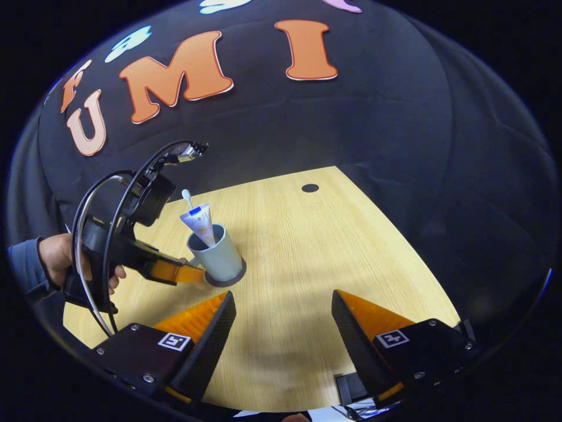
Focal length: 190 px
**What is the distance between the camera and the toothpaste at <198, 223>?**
~26.3 centimeters

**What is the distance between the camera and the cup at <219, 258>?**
~29.6 centimeters

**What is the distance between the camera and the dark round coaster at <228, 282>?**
~32.5 centimeters

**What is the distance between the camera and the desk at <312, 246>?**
~37.2 centimeters

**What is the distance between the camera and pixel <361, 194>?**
~49.3 centimeters

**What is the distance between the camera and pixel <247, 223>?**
~48.2 centimeters

